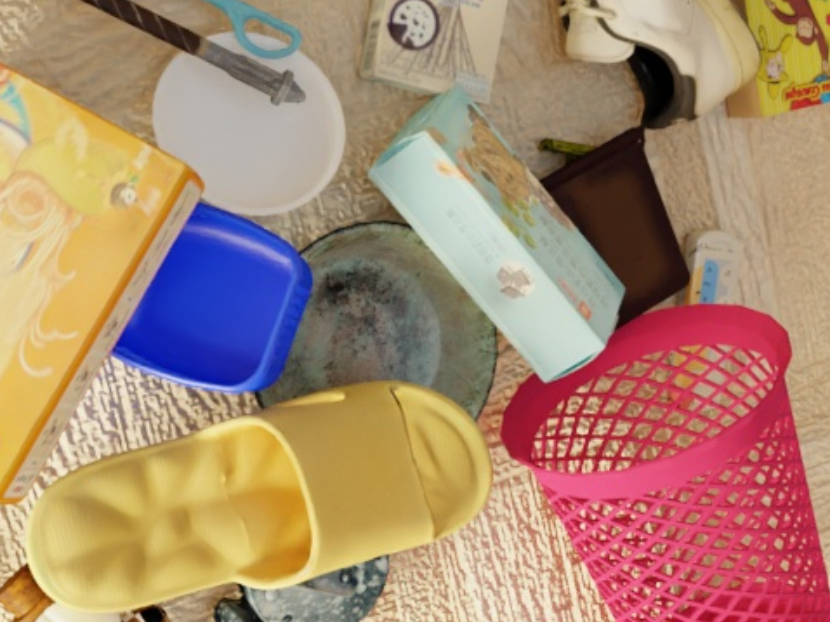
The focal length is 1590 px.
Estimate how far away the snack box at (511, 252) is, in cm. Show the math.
Opposite edges: (409, 118), (601, 352)
Physical size across the view ≈ 18.2 cm
Size in pixels = √((601 - 409)² + (352 - 118)²) = 303 px
Distance = focal length · physical size / size in pixels = 1590 · 18.2 / 303 = 95.5 cm
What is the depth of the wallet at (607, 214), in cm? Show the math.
Opposite edges: (590, 150), (669, 298)
Physical size across the view ≈ 10.8 cm
Size in pixels = √((669 - 590)² + (298 - 150)²) = 168 px
Distance = focal length · physical size / size in pixels = 1590 · 10.8 / 168 = 102.2 cm
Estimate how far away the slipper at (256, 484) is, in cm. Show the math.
Opposite edges: (32, 572), (483, 433)
Physical size across the view ≈ 25.8 cm
Size in pixels = √((483 - 32)² + (572 - 433)²) = 472 px
Distance = focal length · physical size / size in pixels = 1590 · 25.8 / 472 = 86.9 cm
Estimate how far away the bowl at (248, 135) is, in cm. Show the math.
Opposite edges: (153, 131), (345, 131)
Physical size across the view ≈ 11.0 cm
Size in pixels = 345 - 153 = 192 px
Distance = focal length · physical size / size in pixels = 1590 · 11.0 / 192 = 91.1 cm
